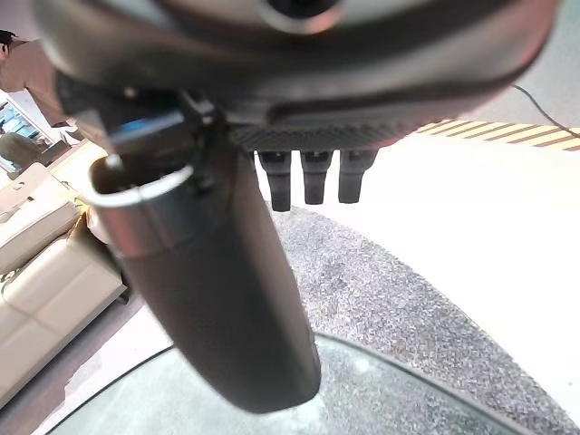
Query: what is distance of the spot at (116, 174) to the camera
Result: Close to 46 mm.
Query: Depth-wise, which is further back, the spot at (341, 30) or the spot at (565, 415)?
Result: The spot at (565, 415) is more distant.
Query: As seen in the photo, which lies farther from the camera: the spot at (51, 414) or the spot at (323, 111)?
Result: Farther: the spot at (51, 414)
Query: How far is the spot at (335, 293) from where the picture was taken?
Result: 594 mm.
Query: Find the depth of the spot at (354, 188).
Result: 135 mm, roughly.
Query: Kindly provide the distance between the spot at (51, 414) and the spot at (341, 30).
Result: Close to 1360 mm.
